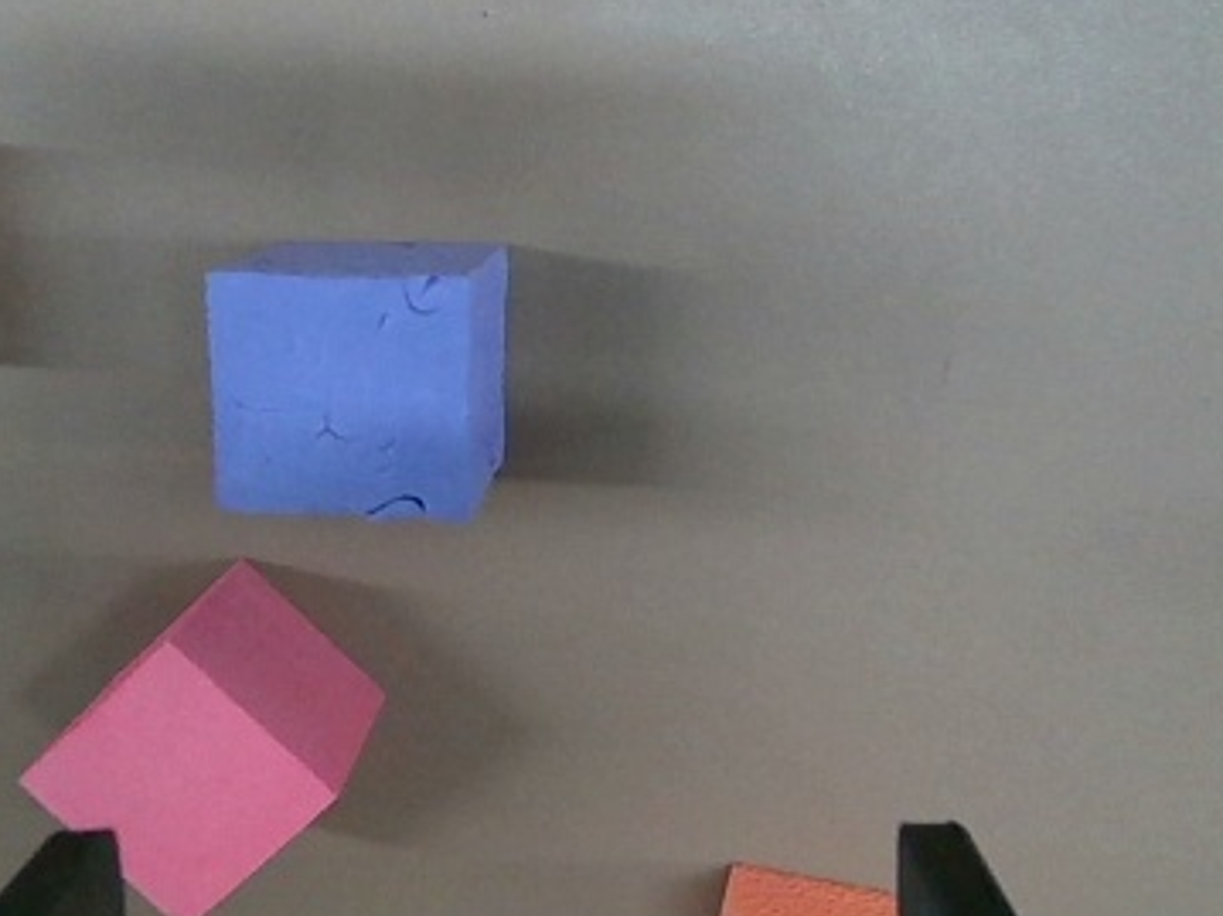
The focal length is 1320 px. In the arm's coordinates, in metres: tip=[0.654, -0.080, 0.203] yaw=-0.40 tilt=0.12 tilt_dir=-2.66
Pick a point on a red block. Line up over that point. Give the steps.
Red block: at (202, 744)
Going straight down, the gripper lands at: (611, 426)
Offset right in the picture ≈ -0.100 m
Offset up in the picture ≈ -0.068 m
Picture right, in the arm's axes = (cos(yaw), sin(yaw)) = (cos(-0.40), sin(-0.40)) = (0.921, -0.389)
Picture up, in the arm's axes = (-sin(yaw), cos(yaw)) = (0.389, 0.921)
Move = offset right × picture right + offset up × picture up = -0.100 × (0.921, -0.389) + (-0.068) × (0.389, 0.921) = (-0.119, -0.024) m
New position = tip + move = (0.654, -0.080) + (-0.119, -0.024) = (0.535, -0.104) m
Length of the move = √((-0.119)² + (-0.024)²) = 0.121 m
Lined up already (within 0.02 m)? 0.121 ≥ 0.02, so no
